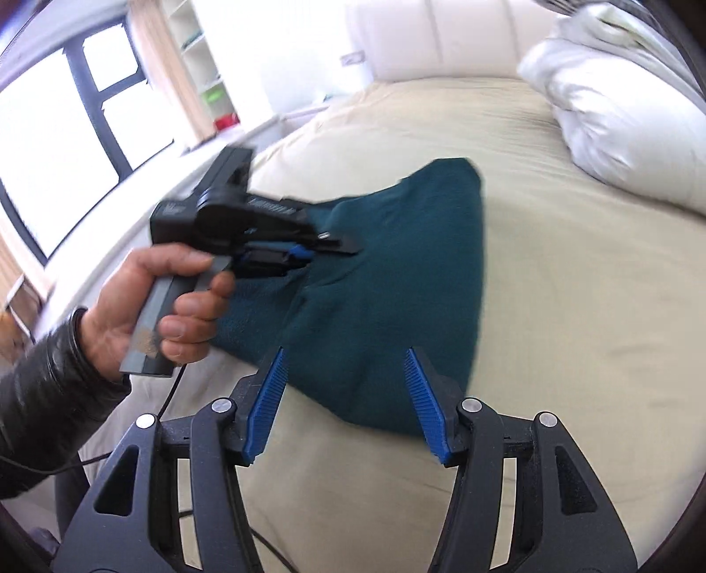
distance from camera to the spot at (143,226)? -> I'd estimate 43.4 in.
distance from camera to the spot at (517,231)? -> I'd estimate 11.7 in.
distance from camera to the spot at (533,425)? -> I'd estimate 2.5 in.
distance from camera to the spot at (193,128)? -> I'd estimate 72.2 in.
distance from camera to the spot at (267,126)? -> I'd estimate 63.5 in.
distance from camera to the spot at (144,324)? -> I'd estimate 6.7 in.
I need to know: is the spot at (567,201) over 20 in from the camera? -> Nope
